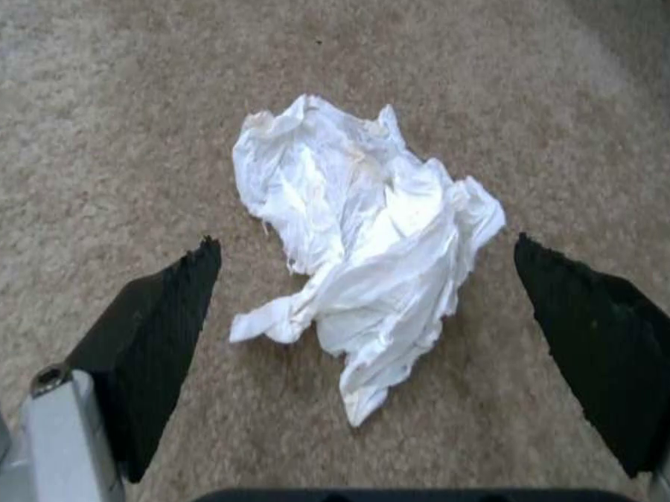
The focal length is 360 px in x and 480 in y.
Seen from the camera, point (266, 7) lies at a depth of 232 mm.
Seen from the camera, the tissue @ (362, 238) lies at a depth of 141 mm.
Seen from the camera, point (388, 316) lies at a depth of 132 mm.
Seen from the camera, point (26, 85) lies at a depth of 177 mm.
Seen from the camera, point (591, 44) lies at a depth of 270 mm.
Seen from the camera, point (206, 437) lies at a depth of 126 mm.
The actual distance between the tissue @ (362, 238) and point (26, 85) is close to 173 mm.
